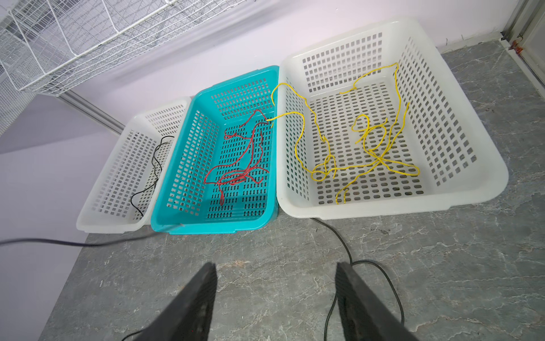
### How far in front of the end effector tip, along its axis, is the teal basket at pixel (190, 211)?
28.3 centimetres.

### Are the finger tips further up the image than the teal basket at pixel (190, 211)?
No.

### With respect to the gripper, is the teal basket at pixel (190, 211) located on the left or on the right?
Left.

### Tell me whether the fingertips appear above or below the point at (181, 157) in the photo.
Below.

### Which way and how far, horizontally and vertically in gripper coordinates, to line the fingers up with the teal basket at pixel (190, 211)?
19.0 centimetres to the left and 19.8 centimetres down.

